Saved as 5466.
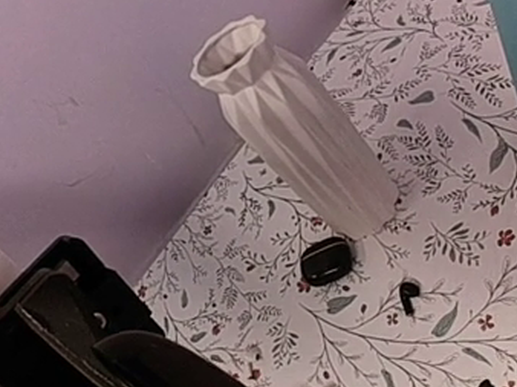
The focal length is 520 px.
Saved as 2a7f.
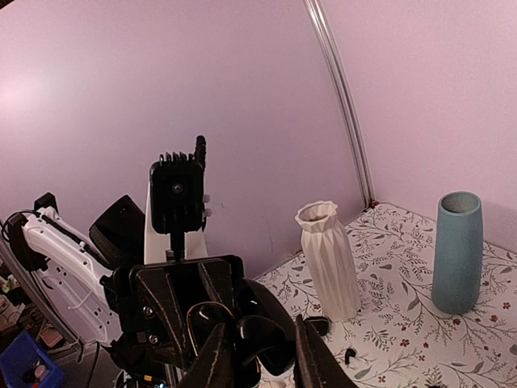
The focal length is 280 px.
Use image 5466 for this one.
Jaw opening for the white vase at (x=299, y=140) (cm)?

7.8 cm

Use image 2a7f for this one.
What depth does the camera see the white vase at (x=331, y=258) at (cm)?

42.3 cm

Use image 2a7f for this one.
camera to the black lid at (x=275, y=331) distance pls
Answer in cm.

9.8 cm

